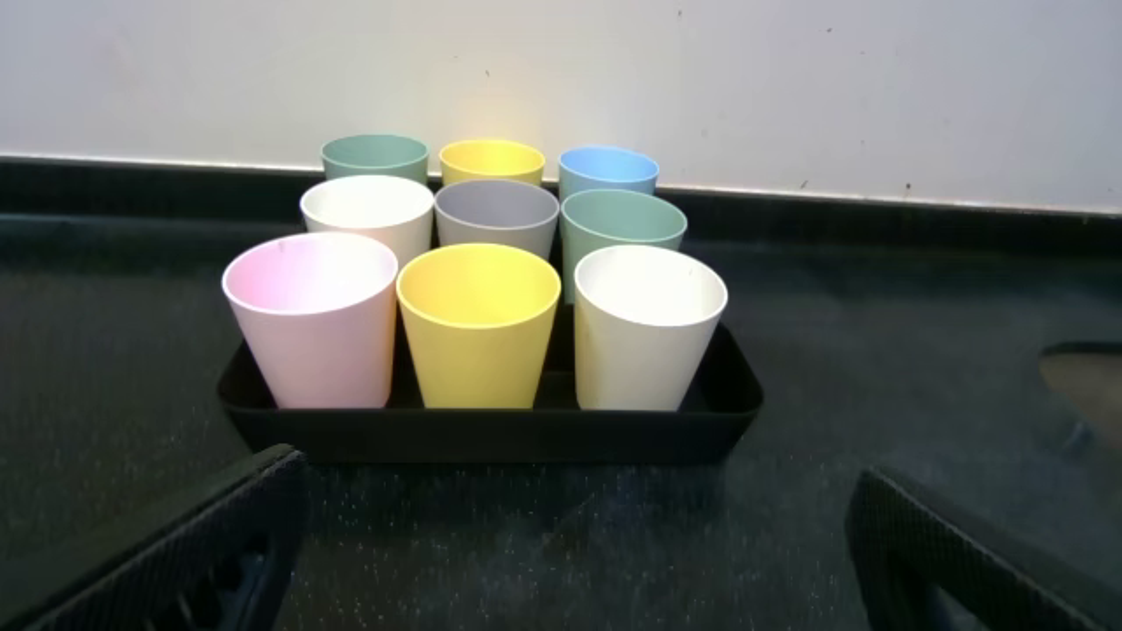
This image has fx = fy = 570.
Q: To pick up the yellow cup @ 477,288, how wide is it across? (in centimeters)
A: about 6.4 cm
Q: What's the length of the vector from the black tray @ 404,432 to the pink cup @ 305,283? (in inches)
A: about 3.6 in
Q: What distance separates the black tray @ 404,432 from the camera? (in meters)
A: about 0.263 m
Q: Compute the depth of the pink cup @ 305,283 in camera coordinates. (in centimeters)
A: about 28.6 cm
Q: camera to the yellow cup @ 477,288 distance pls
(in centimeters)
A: about 29.6 cm
